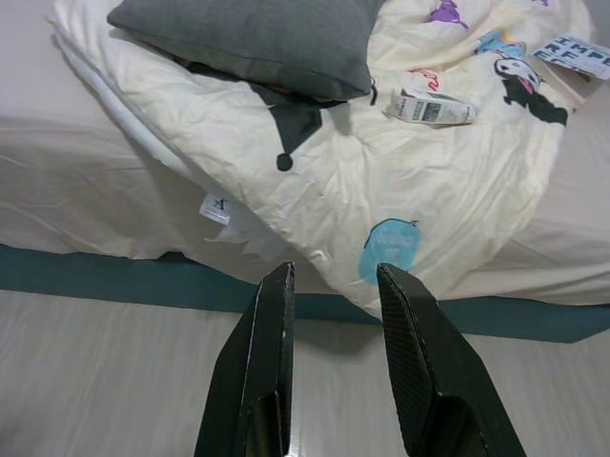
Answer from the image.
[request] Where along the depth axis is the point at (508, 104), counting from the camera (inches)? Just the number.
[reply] 25.4
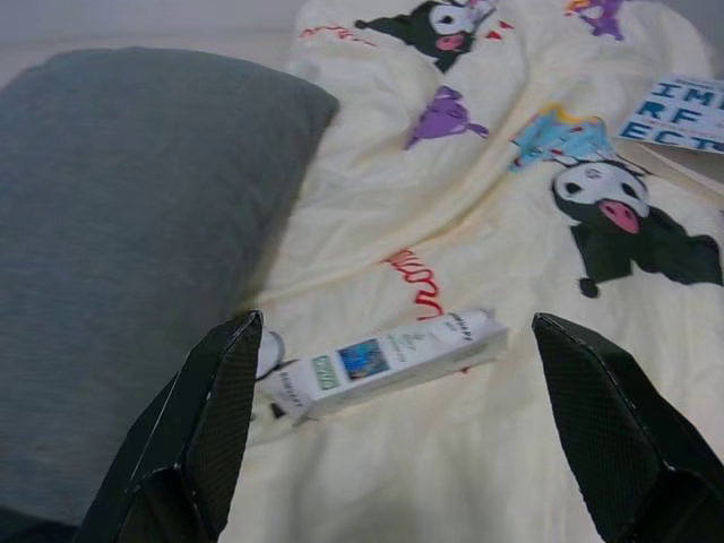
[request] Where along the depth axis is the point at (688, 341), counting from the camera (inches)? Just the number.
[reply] 13.3
